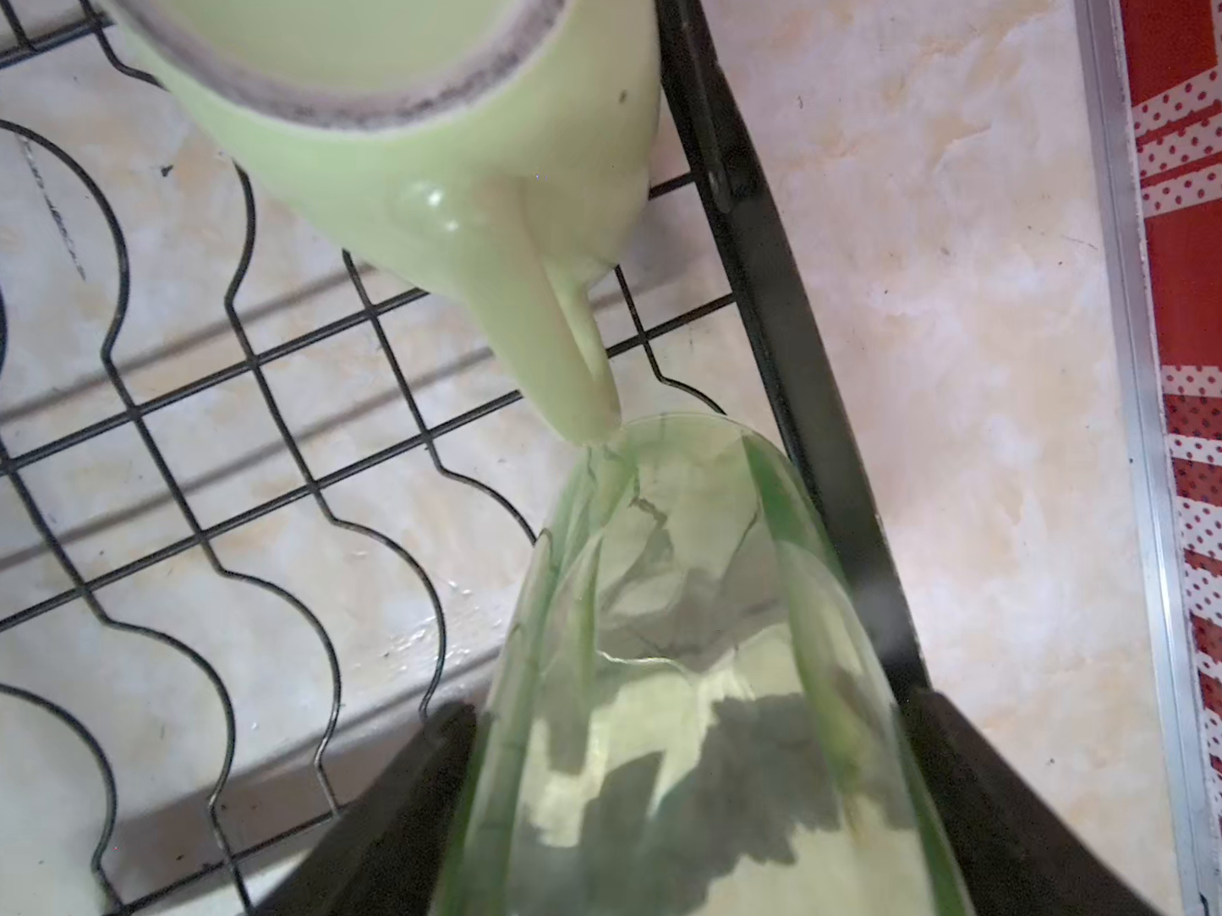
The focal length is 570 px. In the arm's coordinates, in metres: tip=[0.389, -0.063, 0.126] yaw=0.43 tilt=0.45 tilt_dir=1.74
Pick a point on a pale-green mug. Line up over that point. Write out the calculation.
Pale-green mug: at (413, 147)
Where the gripper would land: (652, 565)
Error right in the image ≈ -0.039 m
Error up in the image ≈ 0.085 m
Image right, in the arm's axes = (cos(yaw), sin(yaw)) = (cos(0.43), sin(0.43)) = (0.909, 0.417)
Image up, in the arm's axes = (-sin(yaw), cos(yaw)) = (-0.417, 0.909)
Move = error right × image right + error up × image up = -0.039 × (0.909, 0.417) + 0.085 × (-0.417, 0.909) = (-0.071, 0.061) m
Target = tip + move = (0.389, -0.063) + (-0.071, 0.061) = (0.318, -0.002) m
Distance to move = √((-0.071)² + 0.061²) = 0.094 m
Lined up before the move (within 0.02 m)? 0.094 ≥ 0.02, so no
